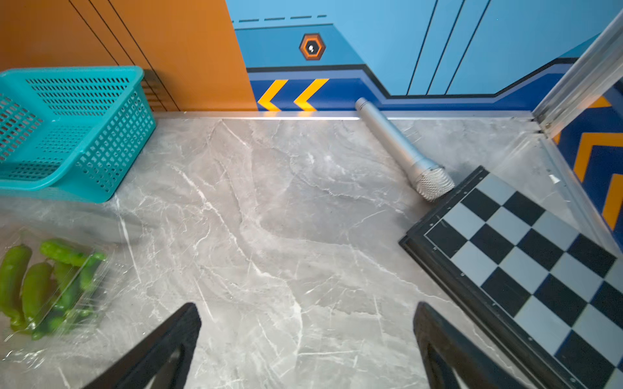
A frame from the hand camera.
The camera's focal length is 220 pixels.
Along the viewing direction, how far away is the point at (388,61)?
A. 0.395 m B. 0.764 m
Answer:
A. 0.395 m
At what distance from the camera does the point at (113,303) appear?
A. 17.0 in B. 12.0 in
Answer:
B. 12.0 in
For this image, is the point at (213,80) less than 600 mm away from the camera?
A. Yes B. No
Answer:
A. Yes
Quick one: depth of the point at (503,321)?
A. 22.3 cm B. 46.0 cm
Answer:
A. 22.3 cm
